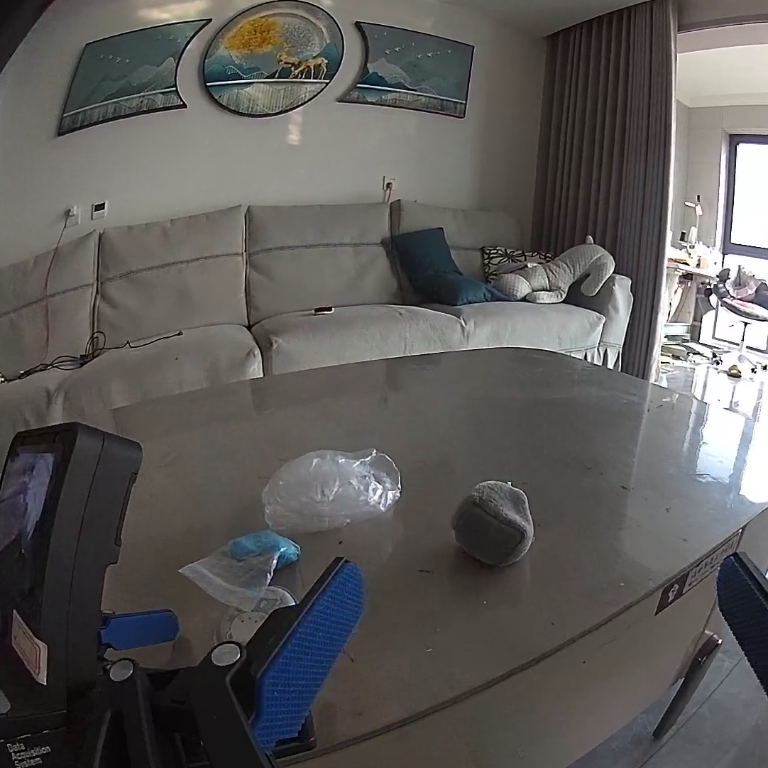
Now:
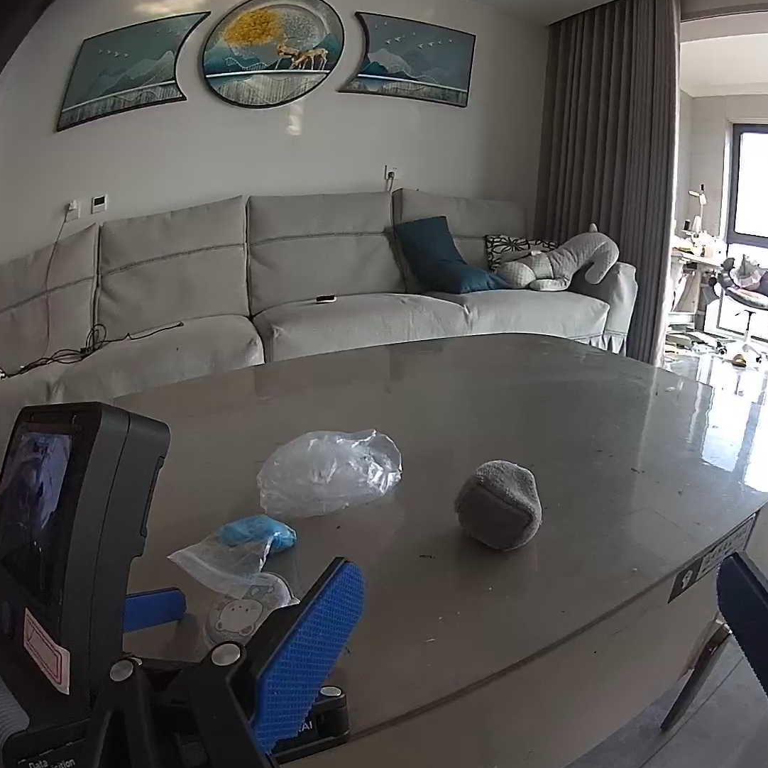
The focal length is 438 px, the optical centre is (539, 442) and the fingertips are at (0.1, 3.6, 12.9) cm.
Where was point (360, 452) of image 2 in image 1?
[361, 471]
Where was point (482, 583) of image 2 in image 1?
[477, 596]
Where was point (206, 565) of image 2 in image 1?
[216, 578]
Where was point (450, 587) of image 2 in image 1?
[446, 600]
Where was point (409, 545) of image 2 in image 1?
[408, 560]
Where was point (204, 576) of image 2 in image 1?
[215, 589]
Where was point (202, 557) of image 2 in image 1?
[212, 571]
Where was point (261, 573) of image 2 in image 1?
[268, 586]
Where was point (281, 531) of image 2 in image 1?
[286, 546]
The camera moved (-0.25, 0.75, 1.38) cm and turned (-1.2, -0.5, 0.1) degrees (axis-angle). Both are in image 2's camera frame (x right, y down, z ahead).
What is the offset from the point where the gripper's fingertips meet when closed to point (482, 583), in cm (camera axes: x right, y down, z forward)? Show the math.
In image 1: (477, 596)
Lens distortion: small
Without the rotation = (477, 596) rotated by (1.2, 0.5, -0.1) degrees = (482, 586)
Disparity in y = 586 - 583 = 3 px, too small to triangulate
Depth by eye ~ 23.6 cm
Right of the camera ~ -3.2 cm
Down from the camera ~ 8.0 cm
Offset = (right, down, depth) - fingertips = (-3.2, 8.0, 23.6) - (0.1, 3.6, 12.9) = (-3.3, 4.4, 10.7) cm
Would closing now pinch that exact spot? no
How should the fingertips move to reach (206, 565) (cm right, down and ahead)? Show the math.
In image 1: (216, 578)
Lens distortion: noticeable, but triangulation still works here
Without the rotation = (216, 578) rotated by (1.2, 0.5, -0.1) degrees = (224, 568)
Disparity in x = 224 - 206 = 18 px
Pixels from centre = 224 - 539 = -315 px
Depth = (focal length * move right - pixels from centre * move ahead) / disparity = (438 * (-0.25) - (-315) * 1.38) / 18 = (-109.5 - (-434.7)) / 18 = 325.2 / 18 = 18.1 cm
Right of the camera ~ -18.2 cm
Down from the camera ~ 6.7 cm
Offset = (right, down, depth) - fingertips = (-18.2, 6.7, 18.1) - (0.1, 3.6, 12.9) = (-18.3, 3.1, 5.2) cm
Would closing now pinch that exact spot? no
